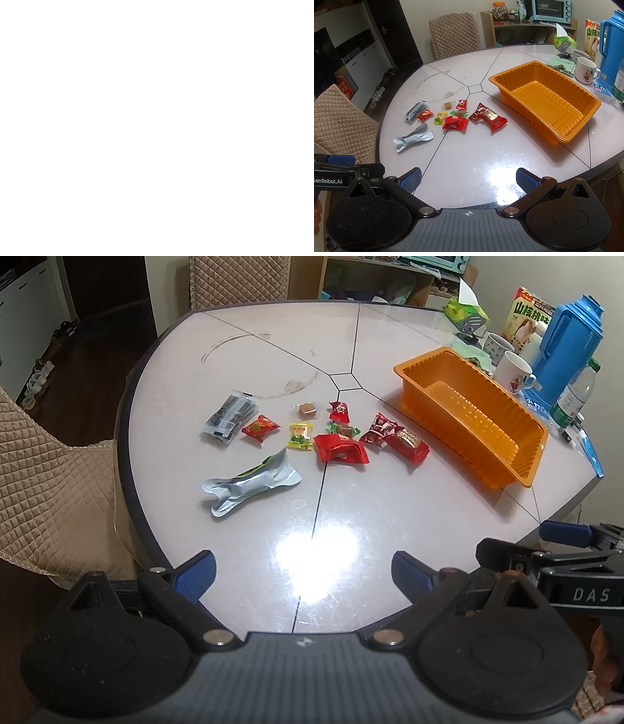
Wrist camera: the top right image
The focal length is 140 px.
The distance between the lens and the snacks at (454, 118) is 37.6 centimetres.
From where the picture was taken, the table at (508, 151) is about 32.0 centimetres away.
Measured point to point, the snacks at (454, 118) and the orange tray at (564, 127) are 29.3 centimetres apart.
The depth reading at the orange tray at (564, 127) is 31.8 centimetres.
